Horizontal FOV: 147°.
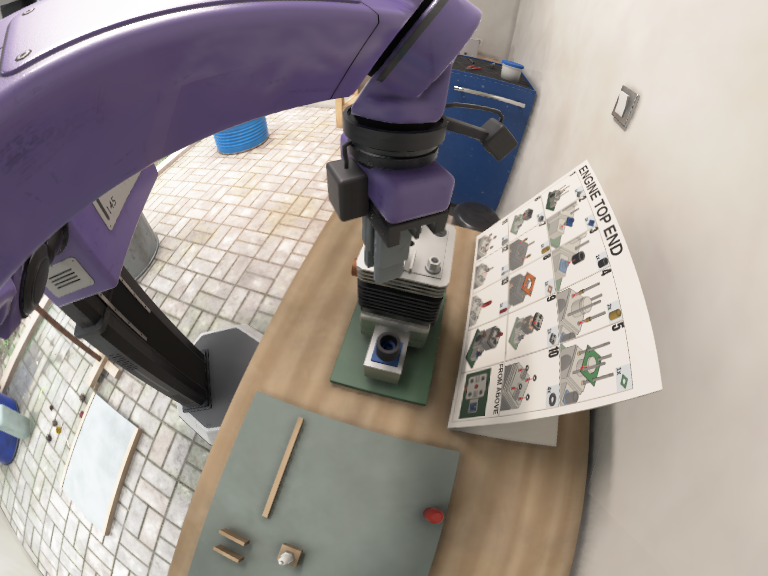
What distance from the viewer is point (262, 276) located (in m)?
1.585

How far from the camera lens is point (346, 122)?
0.542ft

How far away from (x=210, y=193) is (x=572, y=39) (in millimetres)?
2503

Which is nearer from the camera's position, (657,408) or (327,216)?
(657,408)

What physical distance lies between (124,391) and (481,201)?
7.742ft

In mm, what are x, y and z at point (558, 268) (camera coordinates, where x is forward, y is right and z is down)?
(380, 251, -28)

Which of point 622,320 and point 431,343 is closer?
point 622,320

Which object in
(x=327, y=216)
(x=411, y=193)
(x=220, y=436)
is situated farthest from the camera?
(x=327, y=216)

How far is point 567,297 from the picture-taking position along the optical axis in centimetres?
34.1

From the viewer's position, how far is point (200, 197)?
2016 mm

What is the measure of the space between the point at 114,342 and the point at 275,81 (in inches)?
29.59

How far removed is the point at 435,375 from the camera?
1.507 feet

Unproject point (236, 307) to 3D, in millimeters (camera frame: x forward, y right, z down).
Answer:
(1452, -780, 103)

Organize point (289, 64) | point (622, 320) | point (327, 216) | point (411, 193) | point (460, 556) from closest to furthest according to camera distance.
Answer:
1. point (289, 64)
2. point (411, 193)
3. point (622, 320)
4. point (460, 556)
5. point (327, 216)

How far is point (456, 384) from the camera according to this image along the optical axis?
44.5 centimetres

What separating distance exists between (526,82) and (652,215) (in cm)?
143.5

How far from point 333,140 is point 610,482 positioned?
2.940m

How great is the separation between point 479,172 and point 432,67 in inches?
66.52

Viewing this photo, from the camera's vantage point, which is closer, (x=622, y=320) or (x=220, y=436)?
(x=622, y=320)

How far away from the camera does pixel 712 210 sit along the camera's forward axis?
214 millimetres

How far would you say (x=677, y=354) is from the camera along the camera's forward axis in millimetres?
257

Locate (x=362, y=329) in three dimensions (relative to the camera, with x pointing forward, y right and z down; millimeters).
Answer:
(463, -33, 65)

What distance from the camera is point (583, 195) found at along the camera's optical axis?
0.394m
